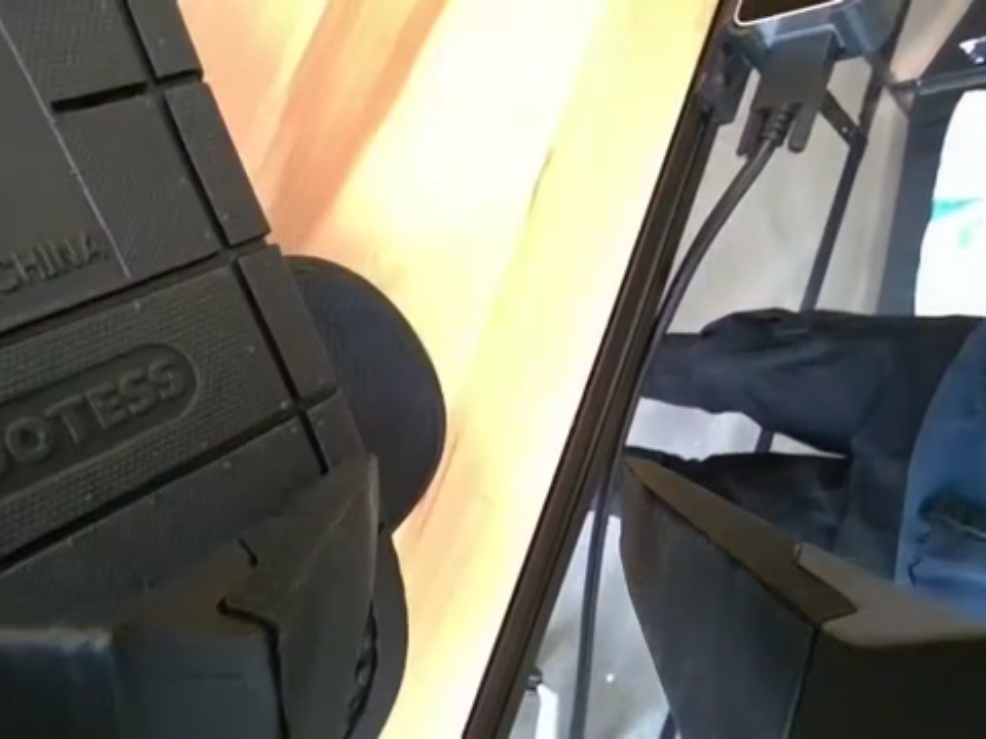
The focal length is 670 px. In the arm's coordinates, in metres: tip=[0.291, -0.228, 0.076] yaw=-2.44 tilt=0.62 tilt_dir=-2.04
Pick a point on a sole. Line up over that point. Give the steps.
Sole: at (13, 308)
Where the gripper would land: (364, 435)
Offset right in the picture ≈ -0.067 m
Offset up in the picture ≈ 0.031 m
Picture right, in the arm's axes = (cos(yaw), sin(yaw)) = (cos(-2.44), sin(-2.44)) = (-0.764, -0.645)
Picture up, in the arm's axes = (-sin(yaw), cos(yaw)) = (0.645, -0.764)
Move = offset right * picture right + offset up * picture up = -0.067 * (-0.764, -0.645) + 0.031 * (0.645, -0.764) = (0.071, 0.020) m
Target = tip + move = (0.291, -0.228) + (0.071, 0.020) = (0.362, -0.208) m
Distance to move = sqrt(0.071^2 + 0.020^2) = 0.074 m
Lined up already (within 0.02 m)? 0.074 >= 0.02, so no
